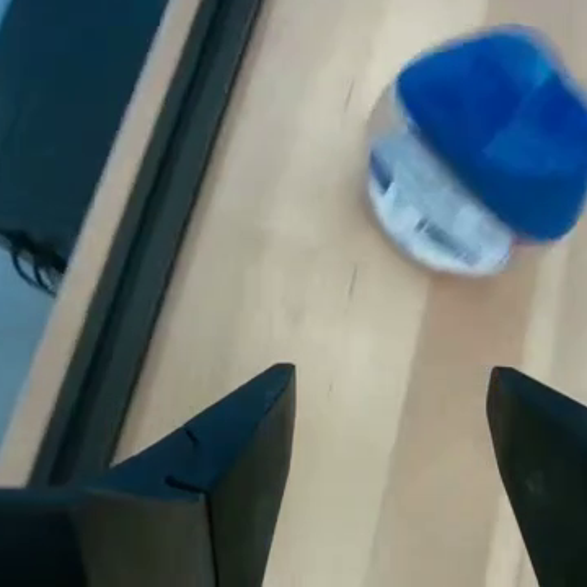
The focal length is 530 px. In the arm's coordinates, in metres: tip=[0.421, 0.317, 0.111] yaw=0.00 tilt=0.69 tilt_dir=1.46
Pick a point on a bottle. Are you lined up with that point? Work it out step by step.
Bottle: pixel (481, 155)
Going straight down, the gripper lands at: (347, 436)
Error right in the image ≈ 0.030 m
Error up in the image ≈ 0.071 m
Image right, in the arm's axes = (cos(yaw), sin(yaw)) = (cos(0.00), sin(0.00)) = (1.000, 0.000)
Image up, in the arm's axes = (-sin(yaw), cos(yaw)) = (0.000, 1.000)
Move = error right * image right + error up * image up = 0.030 * (1.000, 0.000) + 0.071 * (0.000, 1.000) = (0.030, 0.071) m
Target = tip + move = (0.421, 0.317) + (0.030, 0.071) = (0.451, 0.388) m
Distance to move = sqrt(0.030^2 + 0.071^2) = 0.077 m
Lined up (within 0.02 m)? 0.077 >= 0.02, so no
